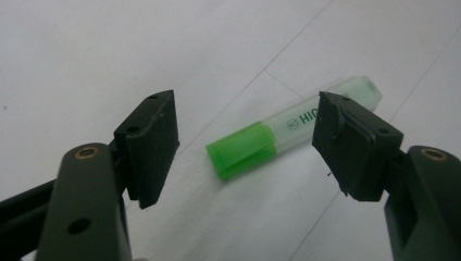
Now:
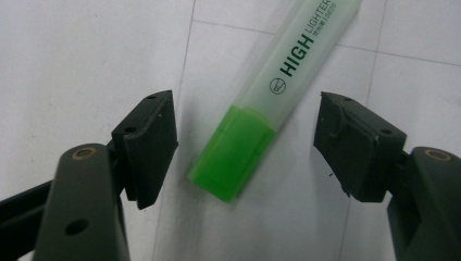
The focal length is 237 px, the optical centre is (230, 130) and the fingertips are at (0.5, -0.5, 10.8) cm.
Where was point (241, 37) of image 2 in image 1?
[286, 93]
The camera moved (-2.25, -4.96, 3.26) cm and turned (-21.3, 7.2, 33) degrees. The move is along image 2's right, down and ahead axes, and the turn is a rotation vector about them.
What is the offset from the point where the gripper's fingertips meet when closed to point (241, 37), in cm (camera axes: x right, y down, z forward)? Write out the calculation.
Match in image 1: (286, 93)
Lens distortion: small
Corrected for the turn = (286, 93) rotated by (21.3, -7.2, -33) degrees = (203, -22)
Shift in y = -22 - 37 = -59 px
Pixels from centre = -22 - 130 = -152 px
Depth = (focal length · move down - pixels from centre · move ahead) / shift = (237 · (-4.96) - (-152) · 3.26) / (-59) = (-1175.52 - (-495.52)) / (-59) = -680 / (-59) = 11.5 cm
Right of the camera = (x - centre x) · depth / focal length = (241 - 230) · 11.5 / 237 = 0.5 cm
Down from the camera = (y - centre y) · depth / focal length = (37 - 130) · 11.5 / 237 = -4.5 cm
From the fingertips = (right, down, depth) - fingertips = (0.5, -4.5, 11.5) - (0.5, -0.5, 10.8) = (0.0, -4.0, 0.7) cm
Is that point where the fingertips would close? no
